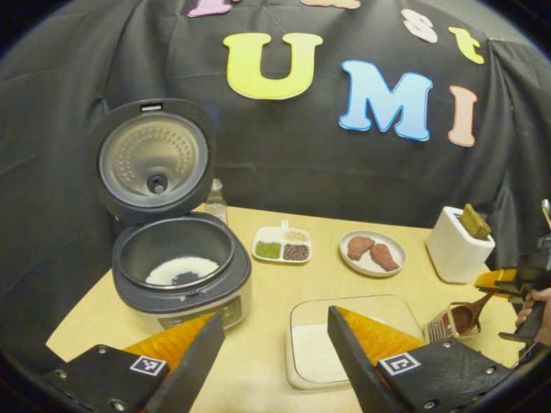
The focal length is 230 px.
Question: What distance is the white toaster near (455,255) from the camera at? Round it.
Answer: 46 cm

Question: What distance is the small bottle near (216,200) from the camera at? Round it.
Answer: 58 cm

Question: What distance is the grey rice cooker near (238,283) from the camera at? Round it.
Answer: 31 cm

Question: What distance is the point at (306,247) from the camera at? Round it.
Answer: 63 cm

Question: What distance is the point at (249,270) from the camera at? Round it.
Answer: 34 cm

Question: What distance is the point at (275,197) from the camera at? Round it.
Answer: 86 cm

